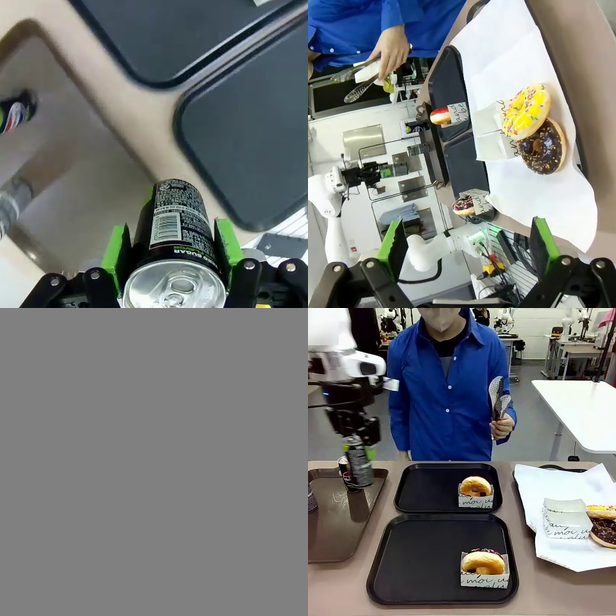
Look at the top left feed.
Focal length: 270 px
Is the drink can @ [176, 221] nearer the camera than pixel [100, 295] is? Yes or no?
No.
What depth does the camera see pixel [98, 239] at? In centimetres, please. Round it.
44cm.
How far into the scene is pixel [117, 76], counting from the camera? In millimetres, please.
351mm.
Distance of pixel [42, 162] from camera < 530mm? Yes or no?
Yes.
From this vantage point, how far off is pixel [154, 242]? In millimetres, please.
113mm.
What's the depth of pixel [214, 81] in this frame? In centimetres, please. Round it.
35cm.
